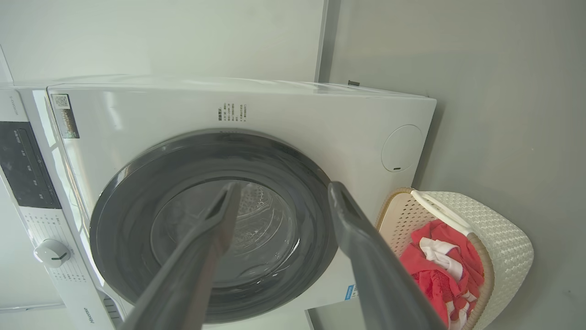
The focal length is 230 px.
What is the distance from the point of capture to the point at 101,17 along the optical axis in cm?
75.3

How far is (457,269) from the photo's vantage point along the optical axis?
405 millimetres

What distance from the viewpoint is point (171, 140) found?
36.3cm

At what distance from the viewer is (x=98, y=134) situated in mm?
352

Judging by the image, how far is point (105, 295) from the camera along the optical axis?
20.30 inches

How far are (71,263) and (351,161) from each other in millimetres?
647

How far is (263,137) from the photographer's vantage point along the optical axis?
387 mm

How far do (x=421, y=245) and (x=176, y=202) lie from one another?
50.9 cm

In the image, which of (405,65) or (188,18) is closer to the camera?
(405,65)

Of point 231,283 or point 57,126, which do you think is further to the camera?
point 231,283

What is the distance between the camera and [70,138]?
0.346 m

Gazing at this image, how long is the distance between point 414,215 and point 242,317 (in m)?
0.486

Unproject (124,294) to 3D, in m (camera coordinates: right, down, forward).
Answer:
(-0.344, 0.228, 0.447)

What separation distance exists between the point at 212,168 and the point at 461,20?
56.3cm

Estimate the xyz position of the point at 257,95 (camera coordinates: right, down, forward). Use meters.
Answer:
(-0.062, -0.152, 0.387)

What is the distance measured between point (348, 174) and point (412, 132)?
17.0 centimetres

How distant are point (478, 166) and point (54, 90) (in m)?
0.726

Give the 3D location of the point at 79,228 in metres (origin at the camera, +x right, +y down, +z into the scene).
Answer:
(-0.429, 0.091, 0.437)

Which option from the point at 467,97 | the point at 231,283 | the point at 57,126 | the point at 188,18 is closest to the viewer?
the point at 57,126

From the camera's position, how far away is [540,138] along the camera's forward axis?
32.4cm

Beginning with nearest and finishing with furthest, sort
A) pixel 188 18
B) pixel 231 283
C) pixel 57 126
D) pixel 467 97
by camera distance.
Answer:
pixel 57 126
pixel 467 97
pixel 231 283
pixel 188 18

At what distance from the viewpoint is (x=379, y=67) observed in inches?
27.63

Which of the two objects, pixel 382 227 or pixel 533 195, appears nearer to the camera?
pixel 533 195
